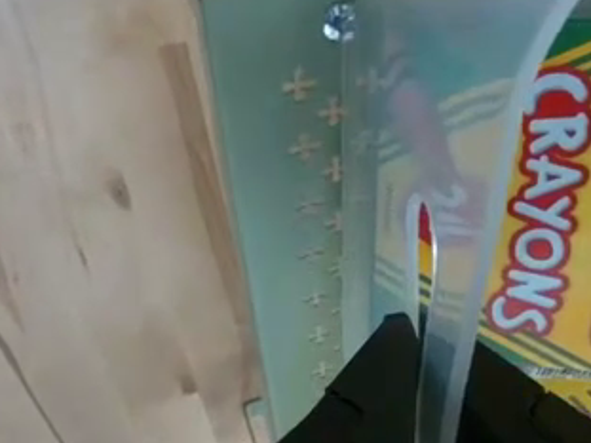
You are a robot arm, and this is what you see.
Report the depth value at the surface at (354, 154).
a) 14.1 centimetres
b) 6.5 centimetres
a
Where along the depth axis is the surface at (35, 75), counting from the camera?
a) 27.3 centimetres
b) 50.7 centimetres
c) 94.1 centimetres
a
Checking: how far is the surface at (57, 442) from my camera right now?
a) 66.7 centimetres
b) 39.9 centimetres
b
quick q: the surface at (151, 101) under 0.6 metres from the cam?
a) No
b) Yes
b
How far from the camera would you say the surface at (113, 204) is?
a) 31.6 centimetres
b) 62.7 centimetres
a
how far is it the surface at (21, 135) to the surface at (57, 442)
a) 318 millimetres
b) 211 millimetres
b
